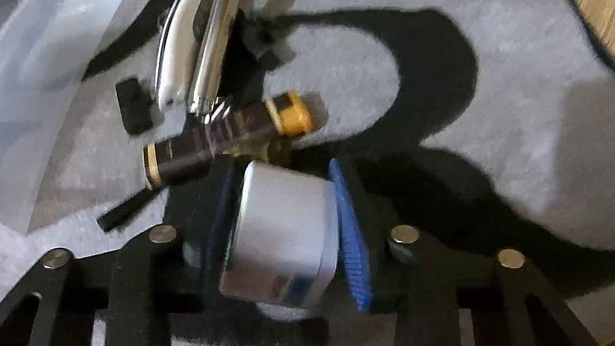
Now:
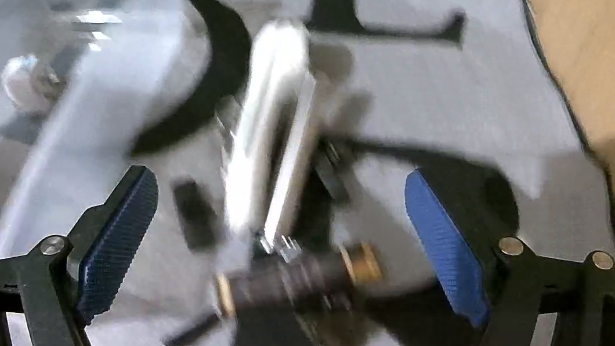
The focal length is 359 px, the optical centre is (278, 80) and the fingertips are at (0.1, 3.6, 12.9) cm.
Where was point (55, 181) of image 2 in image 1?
[17, 106]
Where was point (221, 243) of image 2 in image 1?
[159, 124]
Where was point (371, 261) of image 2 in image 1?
[300, 108]
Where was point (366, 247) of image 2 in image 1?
[294, 96]
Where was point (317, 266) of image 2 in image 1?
[240, 116]
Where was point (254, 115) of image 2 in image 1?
[176, 3]
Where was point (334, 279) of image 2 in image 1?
[258, 127]
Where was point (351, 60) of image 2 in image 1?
out of view
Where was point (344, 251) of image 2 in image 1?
[270, 102]
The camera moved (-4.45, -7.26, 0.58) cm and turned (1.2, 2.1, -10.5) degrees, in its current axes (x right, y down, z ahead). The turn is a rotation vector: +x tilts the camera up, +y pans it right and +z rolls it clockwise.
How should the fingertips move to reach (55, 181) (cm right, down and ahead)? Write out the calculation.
In image 1: (17, 106)
Lens distortion: too large to triangulate
Depth by eye ~ 17.2 cm
Right of the camera ~ -12.9 cm
Down from the camera ~ 5.8 cm
Offset = (right, down, depth) - fingertips = (-12.9, 5.8, 17.2) - (0.1, 3.6, 12.9) = (-13.0, 2.2, 4.3) cm
Would the fingertips close on that exact spot? no
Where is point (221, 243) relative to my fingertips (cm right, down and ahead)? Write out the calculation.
In image 1: (159, 124)
Lens distortion: too large to triangulate
Depth by eye ~ 17.4 cm
Right of the camera ~ -3.0 cm
Down from the camera ~ 8.6 cm
Offset = (right, down, depth) - fingertips = (-3.0, 8.6, 17.4) - (0.1, 3.6, 12.9) = (-3.1, 5.0, 4.5) cm
Would the fingertips close on that exact spot? no
